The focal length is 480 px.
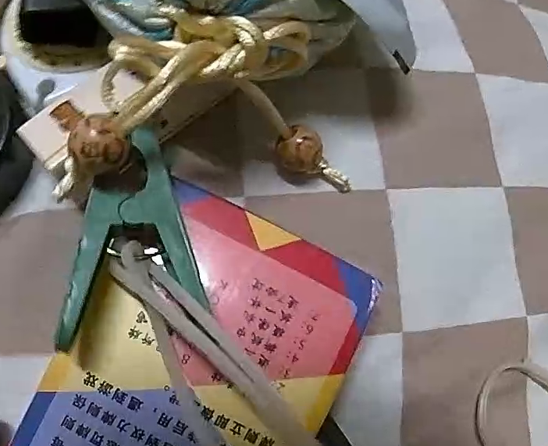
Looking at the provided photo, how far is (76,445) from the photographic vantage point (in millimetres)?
87

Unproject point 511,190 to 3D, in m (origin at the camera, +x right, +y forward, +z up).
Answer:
(0.073, 0.134, 0.012)

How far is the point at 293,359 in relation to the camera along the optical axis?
9.8 centimetres

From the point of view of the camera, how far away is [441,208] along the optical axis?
0.130 m

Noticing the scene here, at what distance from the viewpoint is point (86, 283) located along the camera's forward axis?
9.0 cm

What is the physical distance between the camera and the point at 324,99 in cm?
13.5

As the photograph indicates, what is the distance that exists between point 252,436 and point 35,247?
0.073m

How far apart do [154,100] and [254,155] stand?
44 mm

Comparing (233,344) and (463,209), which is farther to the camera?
(463,209)

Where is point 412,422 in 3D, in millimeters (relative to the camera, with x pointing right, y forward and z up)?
(38, 112, -48)

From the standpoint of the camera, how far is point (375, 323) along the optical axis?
0.118m

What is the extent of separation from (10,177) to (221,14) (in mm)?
71

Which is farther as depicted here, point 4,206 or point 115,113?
point 4,206

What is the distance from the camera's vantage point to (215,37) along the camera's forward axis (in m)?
0.090

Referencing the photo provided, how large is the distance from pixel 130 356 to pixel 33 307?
0.035 meters

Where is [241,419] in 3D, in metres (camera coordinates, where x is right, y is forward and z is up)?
(-0.006, 0.093, -0.040)

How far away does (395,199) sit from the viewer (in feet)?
0.422

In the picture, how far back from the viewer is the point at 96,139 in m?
0.085

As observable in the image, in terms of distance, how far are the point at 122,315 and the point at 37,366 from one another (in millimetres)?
33

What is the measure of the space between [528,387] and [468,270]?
0.038m

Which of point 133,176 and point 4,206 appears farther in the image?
point 4,206
